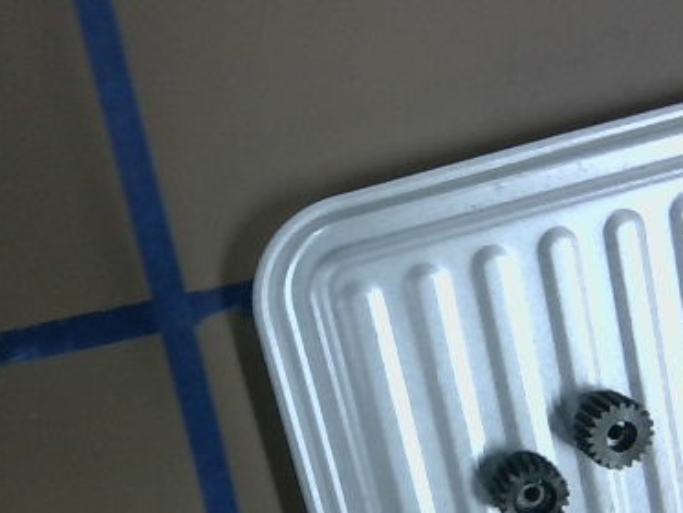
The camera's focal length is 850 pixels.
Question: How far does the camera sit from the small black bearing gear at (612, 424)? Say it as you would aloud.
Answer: Twenty-five centimetres

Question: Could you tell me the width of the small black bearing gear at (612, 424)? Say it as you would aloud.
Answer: Two centimetres

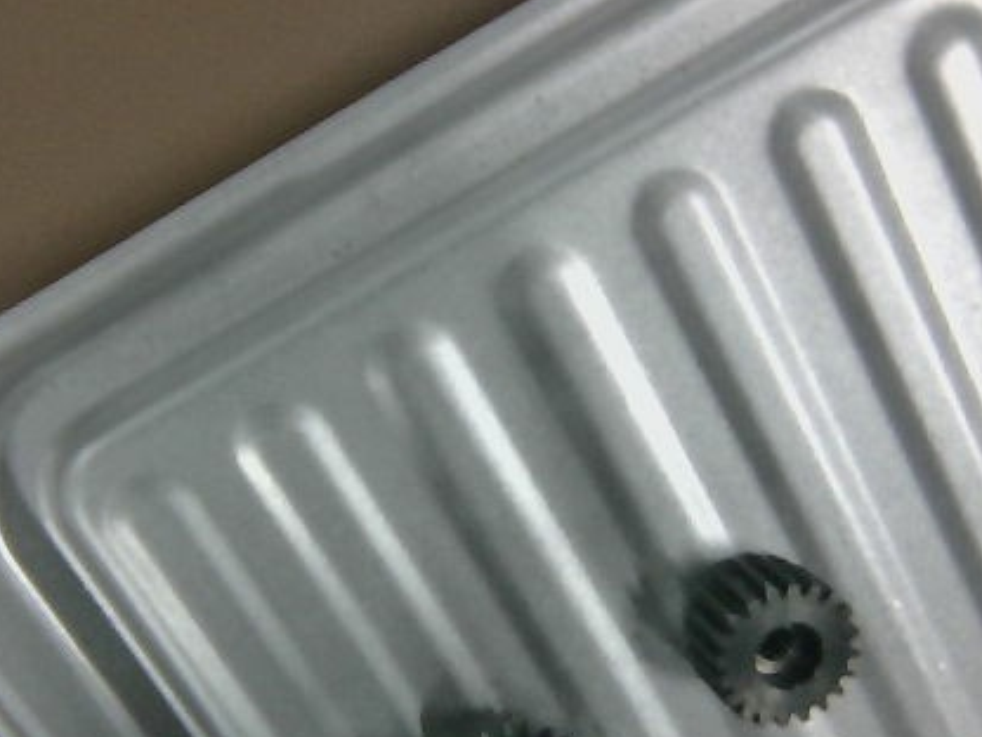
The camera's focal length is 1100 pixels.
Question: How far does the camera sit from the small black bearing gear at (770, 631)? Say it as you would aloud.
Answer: Fifteen centimetres

